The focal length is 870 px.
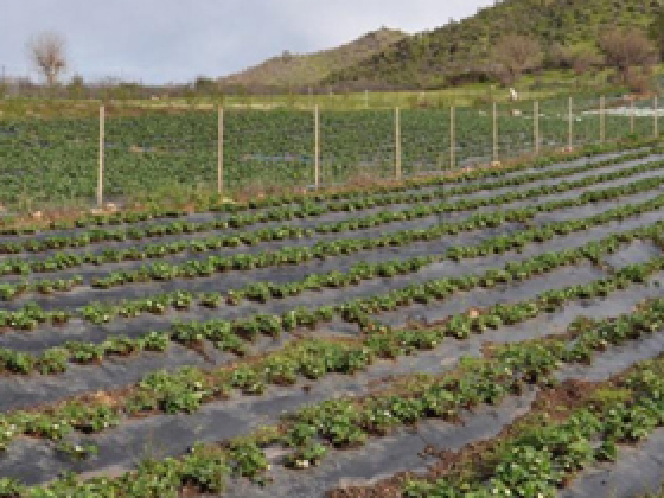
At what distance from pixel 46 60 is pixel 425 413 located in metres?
66.4

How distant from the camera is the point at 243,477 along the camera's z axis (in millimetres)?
7831

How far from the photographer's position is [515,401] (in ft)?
34.5

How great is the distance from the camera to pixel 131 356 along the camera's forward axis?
1106cm

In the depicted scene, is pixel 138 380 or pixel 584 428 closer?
pixel 584 428

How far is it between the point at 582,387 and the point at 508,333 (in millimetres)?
2653

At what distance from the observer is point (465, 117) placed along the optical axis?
58424 millimetres

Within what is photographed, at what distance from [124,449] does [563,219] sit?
666 inches

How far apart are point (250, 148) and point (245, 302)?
25813 mm

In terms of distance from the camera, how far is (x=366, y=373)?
11.3 metres

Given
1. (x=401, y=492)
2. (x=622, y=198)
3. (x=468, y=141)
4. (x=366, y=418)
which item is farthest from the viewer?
(x=468, y=141)

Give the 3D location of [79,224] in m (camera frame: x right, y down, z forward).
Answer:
(-5.67, -0.56, 19.44)

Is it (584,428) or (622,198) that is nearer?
(584,428)

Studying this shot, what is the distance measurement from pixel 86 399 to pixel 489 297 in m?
8.30

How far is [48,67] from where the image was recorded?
6840cm

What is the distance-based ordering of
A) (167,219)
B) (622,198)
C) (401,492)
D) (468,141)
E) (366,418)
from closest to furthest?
(401,492) < (366,418) < (167,219) < (622,198) < (468,141)

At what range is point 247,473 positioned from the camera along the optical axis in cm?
784

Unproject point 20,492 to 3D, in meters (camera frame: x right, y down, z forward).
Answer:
(-2.57, 2.00, 7.15)

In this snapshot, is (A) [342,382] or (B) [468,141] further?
(B) [468,141]

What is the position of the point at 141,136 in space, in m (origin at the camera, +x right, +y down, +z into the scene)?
(-9.22, -5.44, 41.85)

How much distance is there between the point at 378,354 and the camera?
1178 centimetres

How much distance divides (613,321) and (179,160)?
22.7 m

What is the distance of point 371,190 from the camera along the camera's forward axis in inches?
1012
